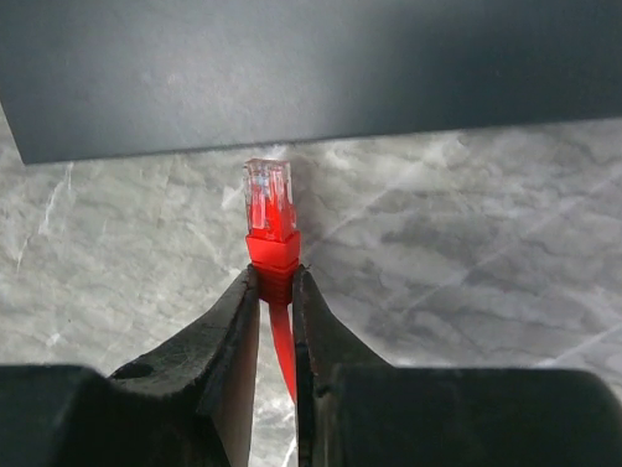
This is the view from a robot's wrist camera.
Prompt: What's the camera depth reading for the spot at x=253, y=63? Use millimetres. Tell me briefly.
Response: 112 millimetres, roughly.

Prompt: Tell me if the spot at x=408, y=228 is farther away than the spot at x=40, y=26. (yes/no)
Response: Yes.

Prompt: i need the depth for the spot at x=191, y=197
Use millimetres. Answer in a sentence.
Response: The camera is 158 millimetres from the spot at x=191, y=197.

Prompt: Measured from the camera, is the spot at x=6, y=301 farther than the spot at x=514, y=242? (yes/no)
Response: Yes.

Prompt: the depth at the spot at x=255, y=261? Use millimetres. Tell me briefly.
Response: Close to 137 millimetres.

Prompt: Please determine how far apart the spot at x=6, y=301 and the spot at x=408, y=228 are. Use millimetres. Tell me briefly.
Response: Straight line: 172 millimetres.

